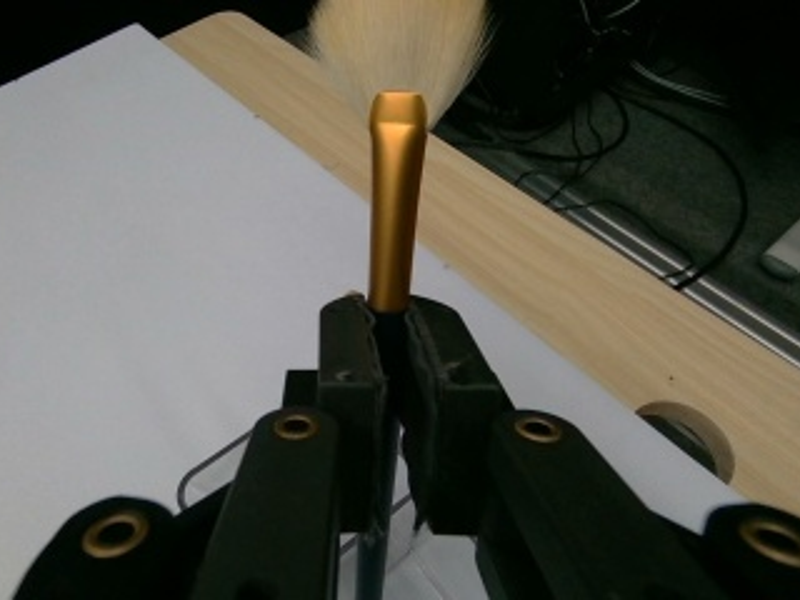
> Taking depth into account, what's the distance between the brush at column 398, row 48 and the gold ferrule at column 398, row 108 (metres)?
About 0.010 metres
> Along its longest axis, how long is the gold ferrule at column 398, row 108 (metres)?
About 0.037 metres
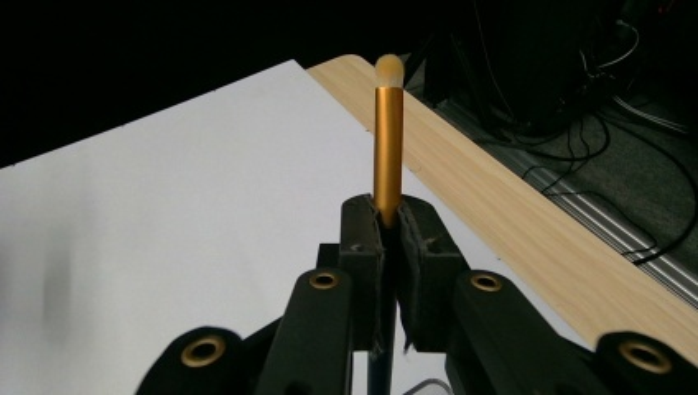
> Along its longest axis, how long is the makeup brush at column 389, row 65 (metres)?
About 0.045 metres
